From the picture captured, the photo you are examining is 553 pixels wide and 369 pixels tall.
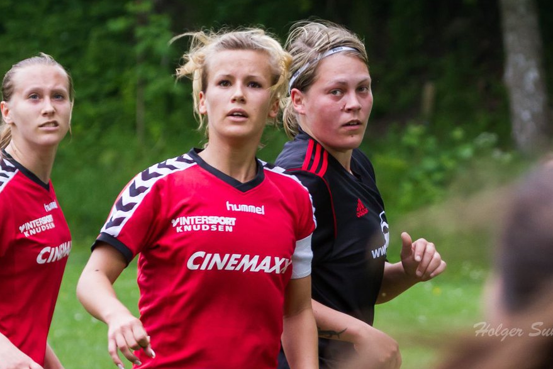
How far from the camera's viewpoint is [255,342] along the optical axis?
6203 millimetres

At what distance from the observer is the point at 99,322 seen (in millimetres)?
18314

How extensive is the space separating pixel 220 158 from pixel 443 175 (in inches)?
908

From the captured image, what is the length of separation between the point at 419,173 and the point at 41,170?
2228cm

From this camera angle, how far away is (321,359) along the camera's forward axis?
23.5 feet

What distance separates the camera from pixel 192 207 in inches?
240

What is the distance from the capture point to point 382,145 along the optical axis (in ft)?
107

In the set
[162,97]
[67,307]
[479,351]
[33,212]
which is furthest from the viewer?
[162,97]

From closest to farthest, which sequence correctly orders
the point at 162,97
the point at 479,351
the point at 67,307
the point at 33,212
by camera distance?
the point at 479,351 < the point at 33,212 < the point at 67,307 < the point at 162,97

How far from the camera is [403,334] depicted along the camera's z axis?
2703mm

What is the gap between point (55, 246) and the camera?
284 inches

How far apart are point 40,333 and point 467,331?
4754mm

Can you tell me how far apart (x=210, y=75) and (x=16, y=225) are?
0.91m

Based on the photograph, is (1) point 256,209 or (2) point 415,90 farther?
(2) point 415,90

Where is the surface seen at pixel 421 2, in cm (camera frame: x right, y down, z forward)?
(275, -347, 3700)

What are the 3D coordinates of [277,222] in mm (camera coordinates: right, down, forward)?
(2, 123, 6341)

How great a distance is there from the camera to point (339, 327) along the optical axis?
672cm

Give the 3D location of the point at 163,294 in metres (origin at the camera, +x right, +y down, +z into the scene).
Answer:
(-0.35, 0.34, 6.09)

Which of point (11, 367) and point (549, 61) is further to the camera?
point (549, 61)

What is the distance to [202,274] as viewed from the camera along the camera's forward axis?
6020mm

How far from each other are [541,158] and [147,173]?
9.84ft

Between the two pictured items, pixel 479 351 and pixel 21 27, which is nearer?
pixel 479 351

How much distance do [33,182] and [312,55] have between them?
46.5 inches
